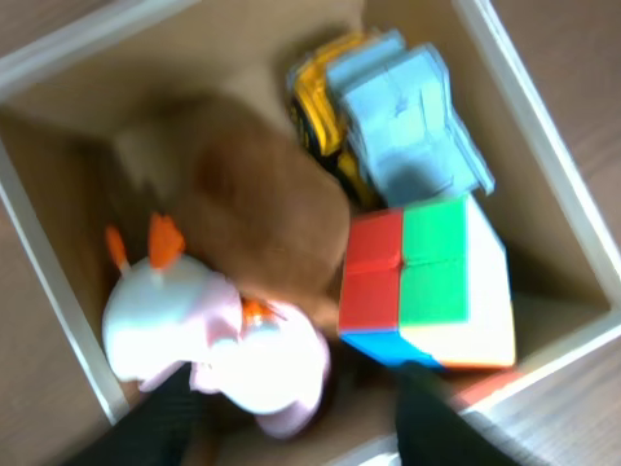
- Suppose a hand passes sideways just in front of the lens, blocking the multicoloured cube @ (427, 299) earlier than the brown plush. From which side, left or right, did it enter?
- Right
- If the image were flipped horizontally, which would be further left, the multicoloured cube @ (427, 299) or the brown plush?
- The multicoloured cube
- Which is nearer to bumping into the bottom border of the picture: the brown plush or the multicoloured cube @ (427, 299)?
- The multicoloured cube
